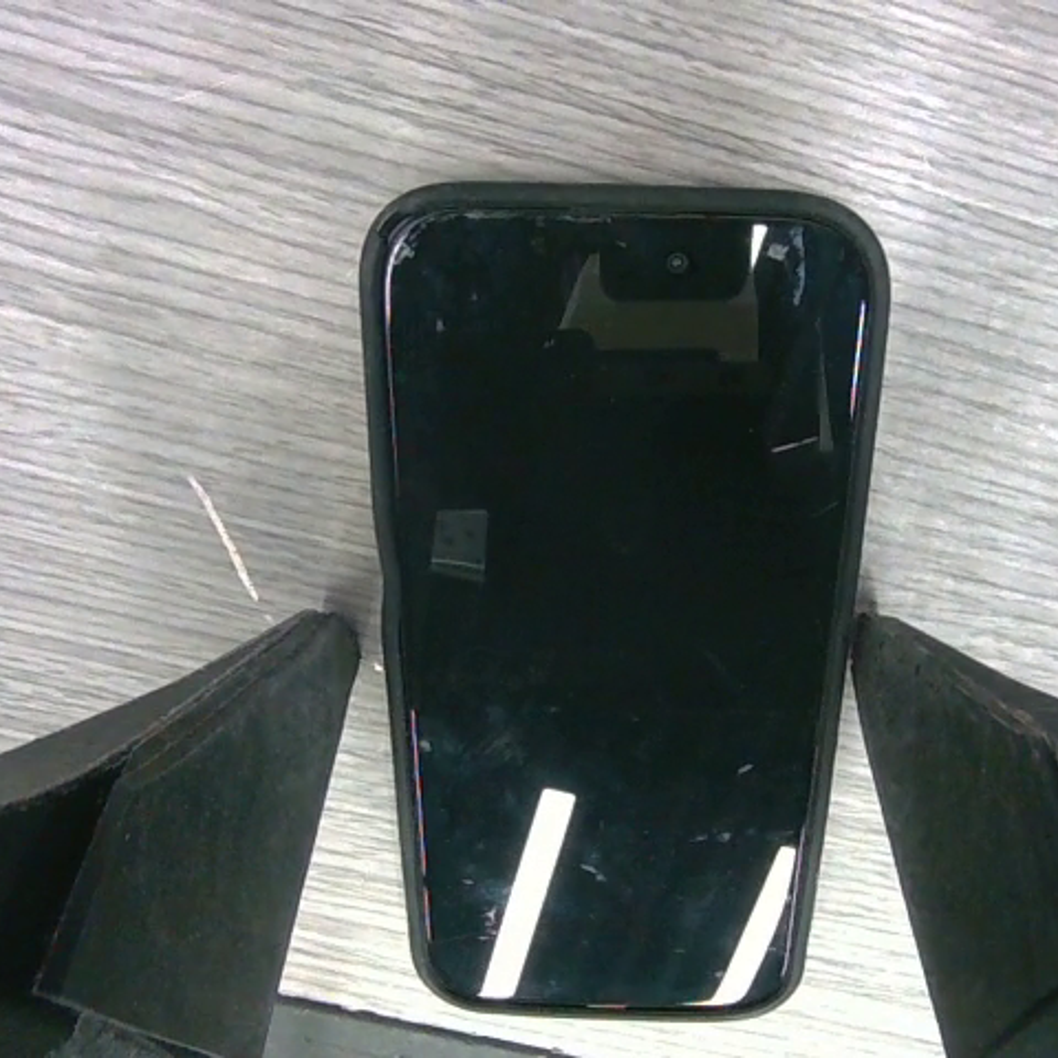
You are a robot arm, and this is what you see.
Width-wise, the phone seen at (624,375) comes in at 77 mm.
